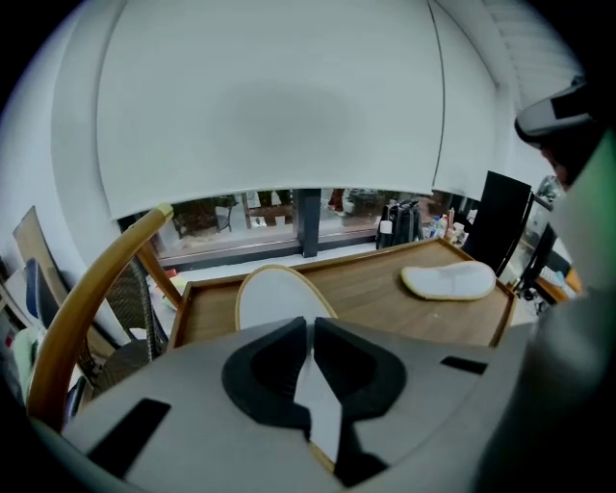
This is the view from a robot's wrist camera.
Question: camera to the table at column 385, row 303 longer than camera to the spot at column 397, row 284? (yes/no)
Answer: No.

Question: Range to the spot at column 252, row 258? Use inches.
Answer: 28.8

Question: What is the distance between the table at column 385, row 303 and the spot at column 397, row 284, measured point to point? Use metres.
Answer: 0.057

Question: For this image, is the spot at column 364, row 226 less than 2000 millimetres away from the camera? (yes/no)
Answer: Yes.

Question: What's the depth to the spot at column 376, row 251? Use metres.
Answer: 0.301

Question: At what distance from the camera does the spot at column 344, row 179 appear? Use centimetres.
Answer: 56.8

